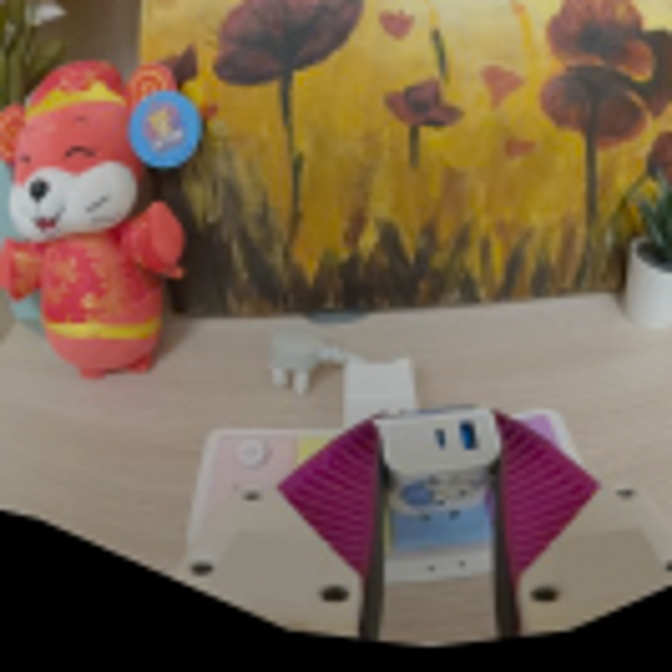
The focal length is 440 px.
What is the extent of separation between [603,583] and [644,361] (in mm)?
253

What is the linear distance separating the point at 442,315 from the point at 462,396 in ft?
0.26

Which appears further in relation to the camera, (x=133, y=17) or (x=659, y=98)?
(x=133, y=17)

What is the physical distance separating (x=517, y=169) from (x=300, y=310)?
19.1 cm

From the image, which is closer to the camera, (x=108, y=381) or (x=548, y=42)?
(x=548, y=42)

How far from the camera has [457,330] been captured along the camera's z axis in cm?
31.4

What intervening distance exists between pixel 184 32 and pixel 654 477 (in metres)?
0.41

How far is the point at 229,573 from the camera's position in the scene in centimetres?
8.2

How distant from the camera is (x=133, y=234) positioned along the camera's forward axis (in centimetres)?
27.0

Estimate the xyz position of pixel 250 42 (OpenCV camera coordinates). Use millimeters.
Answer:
(-68, -187, 244)

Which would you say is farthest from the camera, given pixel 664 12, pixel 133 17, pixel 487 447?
pixel 133 17

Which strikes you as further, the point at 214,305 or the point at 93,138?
the point at 214,305

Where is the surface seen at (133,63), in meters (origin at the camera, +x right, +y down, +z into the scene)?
(-0.182, -0.207, 0.286)

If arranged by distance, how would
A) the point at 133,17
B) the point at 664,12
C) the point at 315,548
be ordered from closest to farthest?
the point at 315,548, the point at 664,12, the point at 133,17

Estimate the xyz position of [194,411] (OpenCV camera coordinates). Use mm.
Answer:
(-97, 54, 287)

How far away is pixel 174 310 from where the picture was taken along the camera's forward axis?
35.6 cm

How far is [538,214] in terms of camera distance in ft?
0.93

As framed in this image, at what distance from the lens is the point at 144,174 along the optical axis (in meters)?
0.28

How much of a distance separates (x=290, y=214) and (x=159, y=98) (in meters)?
0.12

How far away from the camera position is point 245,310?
34.6 cm

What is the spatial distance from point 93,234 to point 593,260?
36.6cm

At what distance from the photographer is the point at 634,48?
208 mm

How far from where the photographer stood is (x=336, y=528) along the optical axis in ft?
0.33
